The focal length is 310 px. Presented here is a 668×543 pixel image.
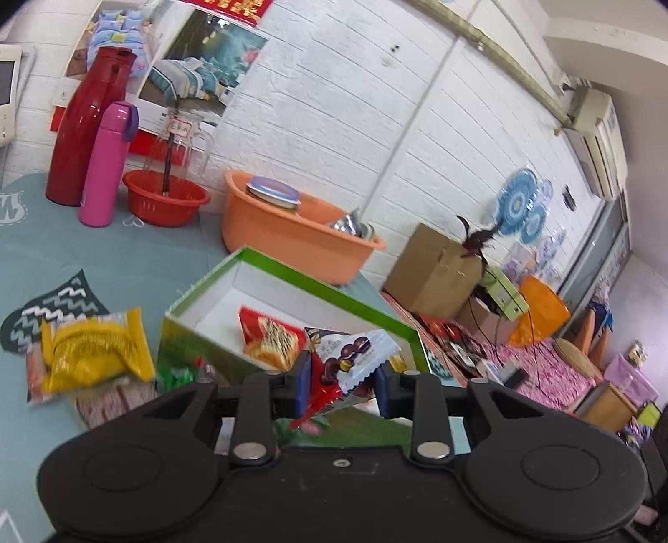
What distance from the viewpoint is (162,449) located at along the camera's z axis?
54 millimetres

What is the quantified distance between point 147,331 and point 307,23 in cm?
66.1

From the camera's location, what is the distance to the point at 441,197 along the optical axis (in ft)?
3.010

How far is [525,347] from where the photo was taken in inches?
47.70

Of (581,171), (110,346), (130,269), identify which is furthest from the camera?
(581,171)

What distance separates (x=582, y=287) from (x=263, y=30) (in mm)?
2778

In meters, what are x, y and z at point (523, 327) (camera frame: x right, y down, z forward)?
(0.762, 0.174, 1.156)

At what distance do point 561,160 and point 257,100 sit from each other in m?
1.324

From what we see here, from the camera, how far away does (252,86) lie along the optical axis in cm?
53.3

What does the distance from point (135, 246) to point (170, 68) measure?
360mm

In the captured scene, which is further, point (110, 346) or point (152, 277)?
point (152, 277)

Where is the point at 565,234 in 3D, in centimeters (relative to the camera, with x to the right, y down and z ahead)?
(129.8, -30.0, 146.6)

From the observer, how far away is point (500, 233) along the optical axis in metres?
1.151

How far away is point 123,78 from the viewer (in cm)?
32.9

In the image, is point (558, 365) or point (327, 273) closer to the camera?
point (327, 273)

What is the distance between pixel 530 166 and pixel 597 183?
2.326 ft

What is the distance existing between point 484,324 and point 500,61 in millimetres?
872

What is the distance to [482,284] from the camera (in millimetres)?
1047

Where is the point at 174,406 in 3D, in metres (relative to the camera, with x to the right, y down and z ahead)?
(-0.052, 0.037, 0.081)

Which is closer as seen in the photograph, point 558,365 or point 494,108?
point 494,108

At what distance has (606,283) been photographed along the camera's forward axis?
7.370 feet

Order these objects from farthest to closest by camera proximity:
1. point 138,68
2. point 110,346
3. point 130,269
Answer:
point 138,68, point 130,269, point 110,346

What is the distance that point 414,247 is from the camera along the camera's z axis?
930 millimetres
